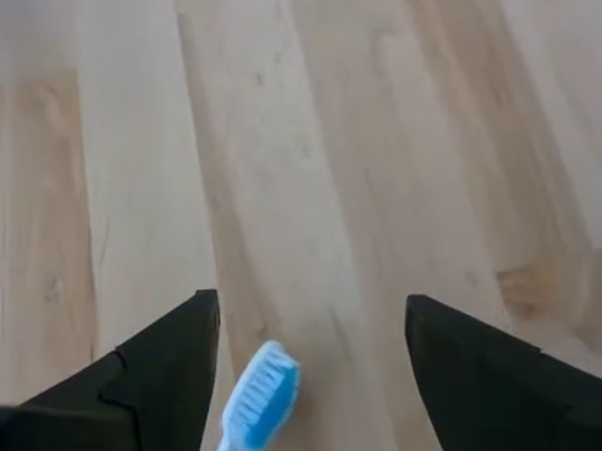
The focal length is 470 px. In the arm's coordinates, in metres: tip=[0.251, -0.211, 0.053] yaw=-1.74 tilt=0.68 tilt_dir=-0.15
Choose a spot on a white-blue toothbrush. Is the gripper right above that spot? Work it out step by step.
White-blue toothbrush: at (255, 399)
Going straight down, the gripper lands at: (304, 335)
Error right in the picture ≈ -0.016 m
Error up in the picture ≈ -0.020 m
Picture right, in the arm's axes = (cos(yaw), sin(yaw)) = (cos(-1.74), sin(-1.74)) = (-0.168, -0.986)
Picture up, in the arm's axes = (-sin(yaw), cos(yaw)) = (0.986, -0.168)
Move = error right × picture right + error up × picture up = -0.016 × (-0.168, -0.986) + (-0.020) × (0.986, -0.168) = (-0.017, 0.019) m
Goal = tip + move = (0.251, -0.211) + (-0.017, 0.019) = (0.234, -0.192) m
Distance to move = √((-0.017)² + 0.019²) = 0.025 m
Lined up (within 0.02 m)? 0.025 ≥ 0.02, so no
